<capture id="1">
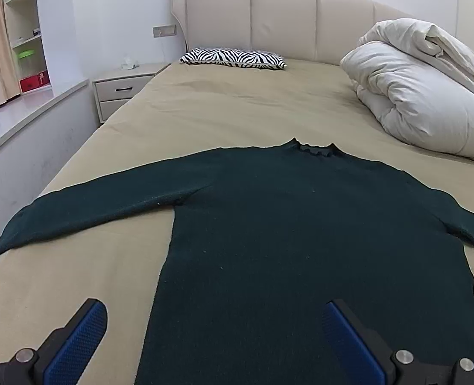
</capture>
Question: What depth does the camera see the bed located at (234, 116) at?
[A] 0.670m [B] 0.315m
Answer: A

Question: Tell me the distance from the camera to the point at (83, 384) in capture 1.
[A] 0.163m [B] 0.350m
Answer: A

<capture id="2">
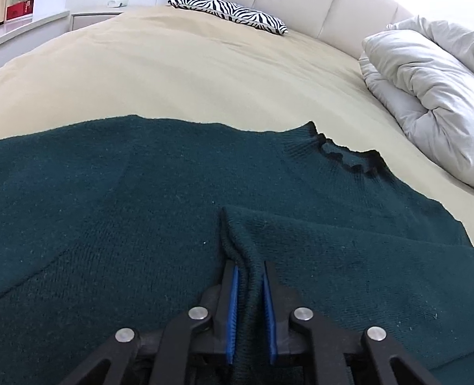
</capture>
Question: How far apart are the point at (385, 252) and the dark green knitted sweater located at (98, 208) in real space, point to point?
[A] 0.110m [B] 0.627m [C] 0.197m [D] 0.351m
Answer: C

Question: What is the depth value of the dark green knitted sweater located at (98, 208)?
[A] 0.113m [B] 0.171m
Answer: A

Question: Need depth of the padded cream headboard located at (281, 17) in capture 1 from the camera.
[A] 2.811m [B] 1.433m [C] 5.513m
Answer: B

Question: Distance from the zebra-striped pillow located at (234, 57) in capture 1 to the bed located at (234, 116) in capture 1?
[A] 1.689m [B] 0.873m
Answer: B

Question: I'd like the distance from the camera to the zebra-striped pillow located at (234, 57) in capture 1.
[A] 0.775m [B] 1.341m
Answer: B

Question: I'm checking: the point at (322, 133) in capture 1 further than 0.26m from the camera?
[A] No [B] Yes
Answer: B

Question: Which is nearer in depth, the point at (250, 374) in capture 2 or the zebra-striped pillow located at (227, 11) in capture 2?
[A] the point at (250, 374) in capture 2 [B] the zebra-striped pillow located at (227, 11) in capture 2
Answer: A

